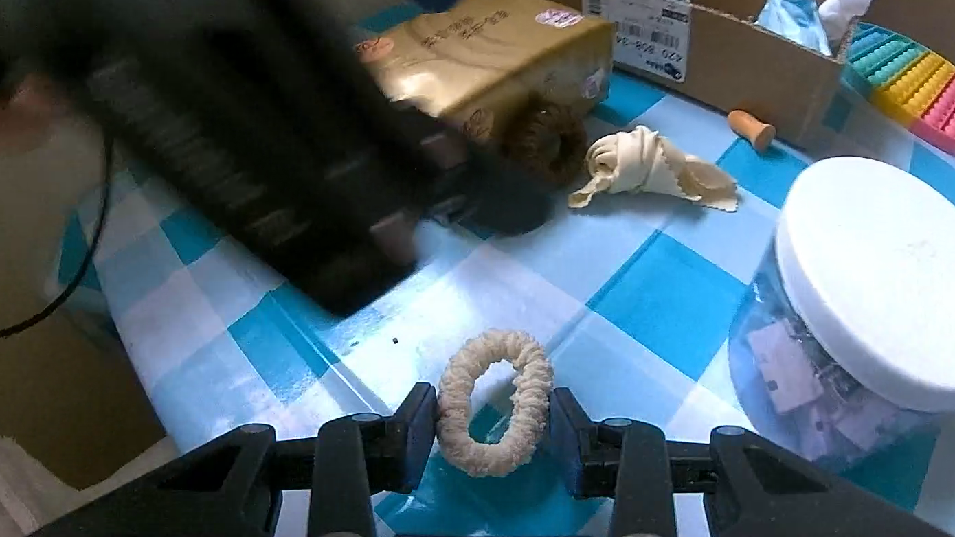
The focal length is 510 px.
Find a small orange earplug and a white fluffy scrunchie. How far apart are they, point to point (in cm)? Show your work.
Small orange earplug: at (745, 126), depth ≈ 26.2 cm
White fluffy scrunchie: at (501, 457), depth ≈ 13.5 cm
Offset in the image plane ≈ 19.9 cm
Depth offset = 26.2 - 13.5 = 12.7 cm
Straight-line distance = sqrt(offset in the image plane^2 + depth offset^2) = sqrt(19.9^2 + 12.7^2) = 23.6 cm
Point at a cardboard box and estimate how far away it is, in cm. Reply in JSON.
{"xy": [734, 64], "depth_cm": 25.3}
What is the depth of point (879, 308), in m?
0.11
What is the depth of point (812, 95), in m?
0.23
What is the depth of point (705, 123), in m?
0.28
